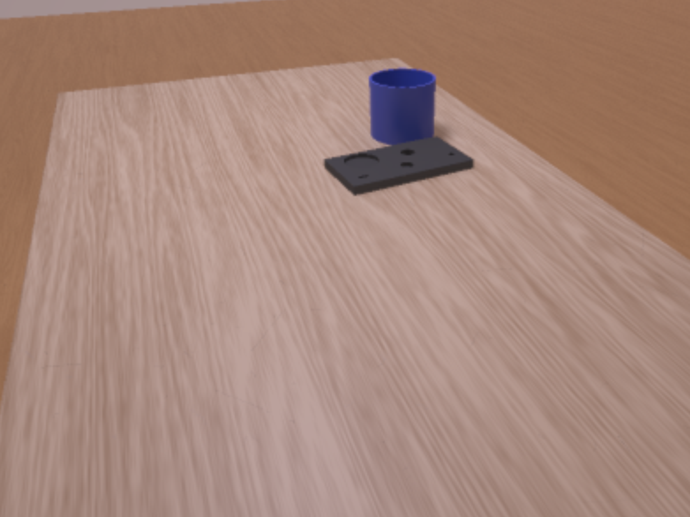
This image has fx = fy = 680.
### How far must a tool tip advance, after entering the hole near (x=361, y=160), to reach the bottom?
0.6 cm

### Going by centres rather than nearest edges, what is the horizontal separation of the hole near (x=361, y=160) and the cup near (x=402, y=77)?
13.2 cm

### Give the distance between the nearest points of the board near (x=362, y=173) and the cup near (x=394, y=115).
1.2 cm

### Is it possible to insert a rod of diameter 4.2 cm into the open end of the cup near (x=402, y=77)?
Yes

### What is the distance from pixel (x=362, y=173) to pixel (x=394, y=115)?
12.7 cm

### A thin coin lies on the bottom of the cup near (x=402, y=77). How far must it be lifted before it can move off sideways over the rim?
7.6 cm

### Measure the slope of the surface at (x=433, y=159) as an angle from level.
2°

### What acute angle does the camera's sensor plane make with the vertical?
32°

